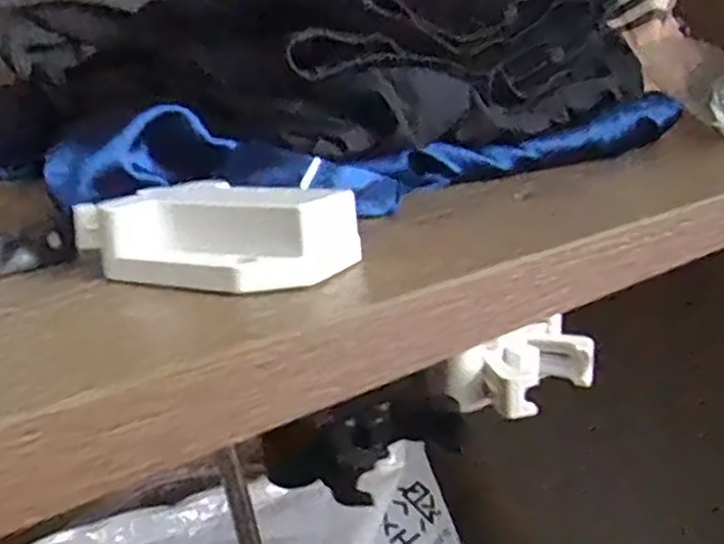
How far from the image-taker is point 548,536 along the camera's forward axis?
2.485 feet

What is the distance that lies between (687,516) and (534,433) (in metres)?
0.158

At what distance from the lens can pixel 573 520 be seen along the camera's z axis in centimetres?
73.7

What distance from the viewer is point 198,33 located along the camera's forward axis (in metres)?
0.283

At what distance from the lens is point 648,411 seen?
632 mm

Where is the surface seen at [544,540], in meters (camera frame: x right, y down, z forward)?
(0.200, 0.294, 0.761)

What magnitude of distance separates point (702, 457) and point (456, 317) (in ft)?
1.875

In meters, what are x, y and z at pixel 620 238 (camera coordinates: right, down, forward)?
(0.068, -0.009, 0.183)

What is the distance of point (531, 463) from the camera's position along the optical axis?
0.741 metres

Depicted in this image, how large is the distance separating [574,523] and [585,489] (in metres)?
0.047

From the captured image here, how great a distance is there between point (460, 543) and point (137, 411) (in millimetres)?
761

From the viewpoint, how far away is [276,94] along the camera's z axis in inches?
9.68

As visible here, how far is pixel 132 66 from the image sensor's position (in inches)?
12.81

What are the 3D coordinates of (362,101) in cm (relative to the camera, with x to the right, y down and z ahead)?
(0.0, -5.6, 22.9)

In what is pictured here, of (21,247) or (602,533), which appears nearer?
(21,247)

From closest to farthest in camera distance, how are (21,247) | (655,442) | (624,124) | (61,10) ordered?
(21,247) → (624,124) → (61,10) → (655,442)

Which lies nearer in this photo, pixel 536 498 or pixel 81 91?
pixel 81 91

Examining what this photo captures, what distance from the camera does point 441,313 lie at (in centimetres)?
14.7

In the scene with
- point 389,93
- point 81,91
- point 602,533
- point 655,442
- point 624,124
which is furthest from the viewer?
point 602,533

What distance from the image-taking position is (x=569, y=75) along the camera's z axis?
1.005 feet

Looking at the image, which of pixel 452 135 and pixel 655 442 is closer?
pixel 452 135

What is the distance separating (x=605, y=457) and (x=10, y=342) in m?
0.661

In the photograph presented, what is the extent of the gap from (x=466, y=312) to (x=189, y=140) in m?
0.125
